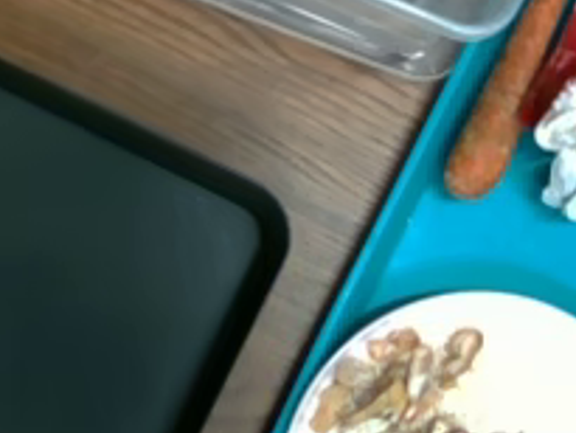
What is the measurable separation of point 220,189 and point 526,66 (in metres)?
0.155

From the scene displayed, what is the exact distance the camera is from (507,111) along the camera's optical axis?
426 millimetres

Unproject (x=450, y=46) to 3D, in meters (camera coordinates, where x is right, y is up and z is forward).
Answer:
(0.078, 0.081, 0.440)

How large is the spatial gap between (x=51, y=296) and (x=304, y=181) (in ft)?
0.430

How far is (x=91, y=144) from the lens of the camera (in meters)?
0.427

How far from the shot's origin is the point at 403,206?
17.15 inches

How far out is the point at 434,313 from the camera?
431mm

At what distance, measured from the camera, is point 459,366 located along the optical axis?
433mm

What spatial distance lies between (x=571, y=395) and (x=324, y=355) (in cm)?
12.0

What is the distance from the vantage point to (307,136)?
44.3 centimetres

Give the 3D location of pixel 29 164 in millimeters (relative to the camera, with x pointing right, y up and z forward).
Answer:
(-121, 24, 424)

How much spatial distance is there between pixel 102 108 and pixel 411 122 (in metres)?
0.149

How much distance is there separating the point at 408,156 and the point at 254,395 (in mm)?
137

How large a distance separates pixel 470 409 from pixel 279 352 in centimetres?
9.4

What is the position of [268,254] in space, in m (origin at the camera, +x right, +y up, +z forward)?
(-0.010, -0.018, 0.435)

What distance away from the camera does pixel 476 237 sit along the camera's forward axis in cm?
44.7

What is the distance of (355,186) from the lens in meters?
0.444

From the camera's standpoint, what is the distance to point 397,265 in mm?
443
